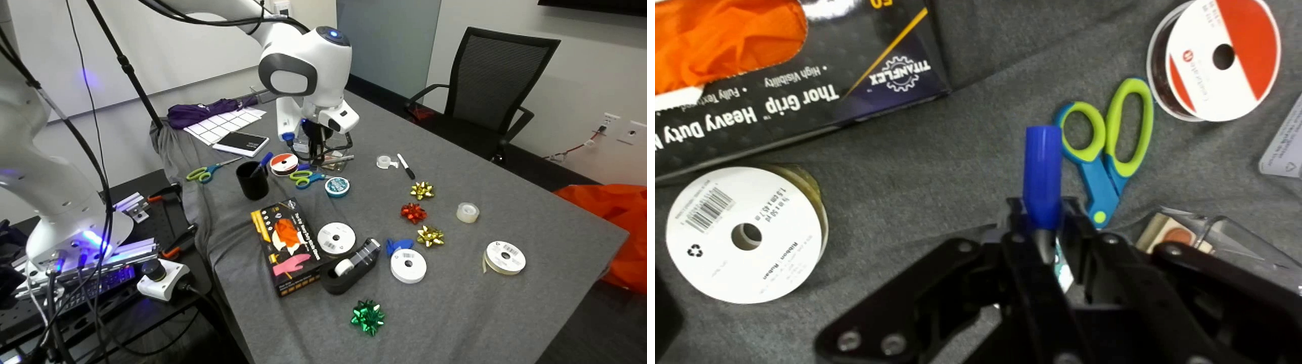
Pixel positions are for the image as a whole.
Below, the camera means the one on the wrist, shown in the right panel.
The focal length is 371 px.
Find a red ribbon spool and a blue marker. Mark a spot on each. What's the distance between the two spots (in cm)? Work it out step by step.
Red ribbon spool: pixel (1225, 61), depth ~ 29.1 cm
Blue marker: pixel (1043, 169), depth ~ 16.8 cm
Gap in the image plane ~ 18.7 cm
Depth gap = 29.1 - 16.8 = 12.3 cm
Total distance = sqrt(gap in the image plane**2 + depth gap**2) = sqrt(18.7**2 + 12.3**2) = 22.4 cm
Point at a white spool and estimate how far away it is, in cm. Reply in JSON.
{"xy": [745, 238], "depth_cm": 26.7}
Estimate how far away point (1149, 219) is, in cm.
33.5
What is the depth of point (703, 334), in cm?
28.5
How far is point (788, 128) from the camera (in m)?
0.217
